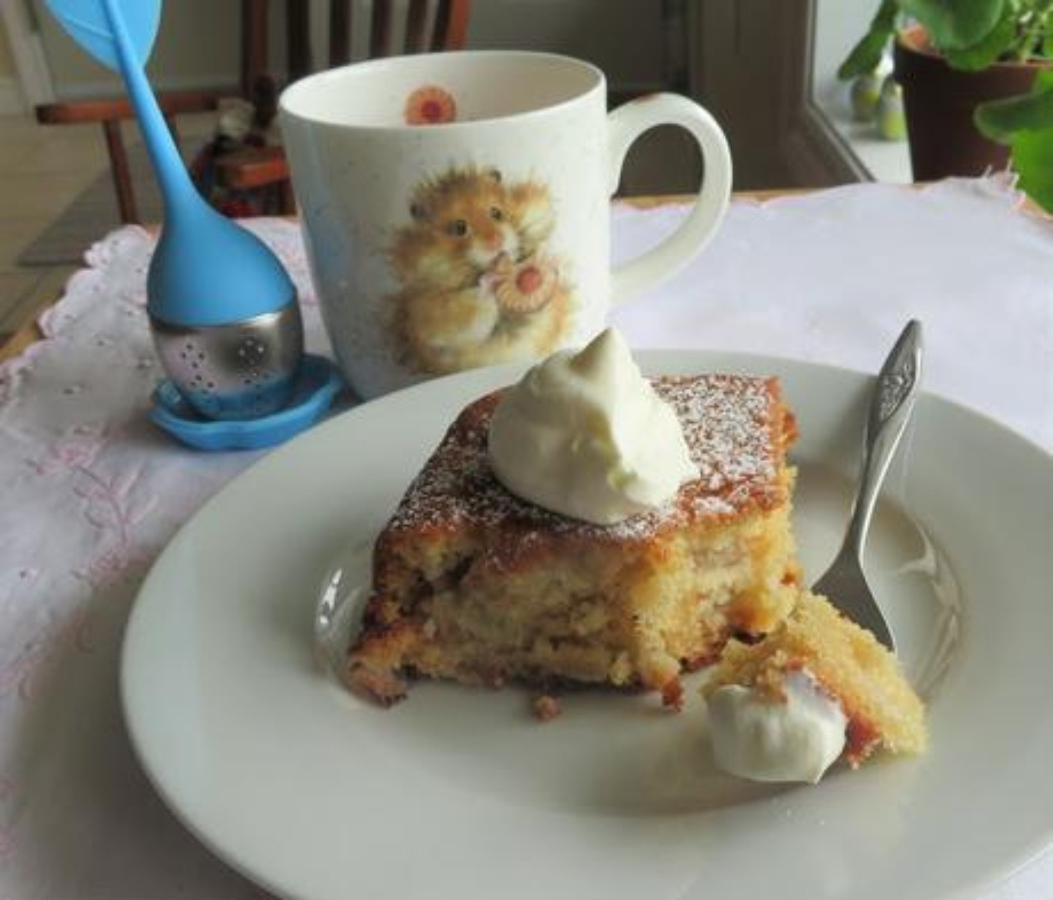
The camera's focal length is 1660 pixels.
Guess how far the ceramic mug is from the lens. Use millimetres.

413

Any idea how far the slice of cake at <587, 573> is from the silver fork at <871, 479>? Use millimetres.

77

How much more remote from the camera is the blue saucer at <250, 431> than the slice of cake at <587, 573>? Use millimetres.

83

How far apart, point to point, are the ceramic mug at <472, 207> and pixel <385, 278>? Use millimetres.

30

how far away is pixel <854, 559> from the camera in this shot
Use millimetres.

376

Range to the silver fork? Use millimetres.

390

